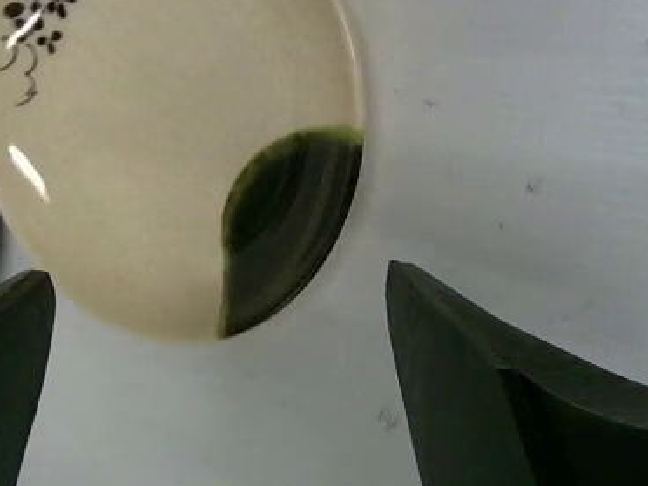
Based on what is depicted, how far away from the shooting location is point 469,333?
10.5cm

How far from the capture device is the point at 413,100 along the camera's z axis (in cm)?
19.1

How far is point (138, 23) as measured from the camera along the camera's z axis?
0.726ft

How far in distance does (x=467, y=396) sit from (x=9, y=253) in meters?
0.224

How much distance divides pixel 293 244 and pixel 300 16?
6.7 centimetres

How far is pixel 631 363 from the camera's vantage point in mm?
185

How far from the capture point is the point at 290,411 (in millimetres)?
231

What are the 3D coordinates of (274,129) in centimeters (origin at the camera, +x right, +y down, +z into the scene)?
(-1.5, -3.5, 20.8)

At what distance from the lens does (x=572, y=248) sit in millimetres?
184

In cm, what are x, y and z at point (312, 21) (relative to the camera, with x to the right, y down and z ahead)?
(-0.3, -6.4, 19.5)

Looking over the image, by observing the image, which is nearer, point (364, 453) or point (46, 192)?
point (364, 453)

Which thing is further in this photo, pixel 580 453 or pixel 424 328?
pixel 424 328

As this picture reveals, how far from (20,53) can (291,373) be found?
15.1cm

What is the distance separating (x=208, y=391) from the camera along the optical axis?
0.243 meters

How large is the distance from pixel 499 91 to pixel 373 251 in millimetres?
57

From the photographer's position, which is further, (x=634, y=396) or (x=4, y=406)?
(x=4, y=406)

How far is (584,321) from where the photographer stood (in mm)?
187

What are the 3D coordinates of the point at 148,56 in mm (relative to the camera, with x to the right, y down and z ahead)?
(-58, -62, 222)

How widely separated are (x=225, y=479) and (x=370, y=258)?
0.102m

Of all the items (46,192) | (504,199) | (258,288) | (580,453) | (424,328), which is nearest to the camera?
(580,453)

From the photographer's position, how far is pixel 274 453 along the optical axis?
9.31 inches

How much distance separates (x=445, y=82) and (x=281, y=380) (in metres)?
0.108

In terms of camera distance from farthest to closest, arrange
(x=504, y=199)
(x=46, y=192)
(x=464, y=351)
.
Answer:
1. (x=46, y=192)
2. (x=504, y=199)
3. (x=464, y=351)
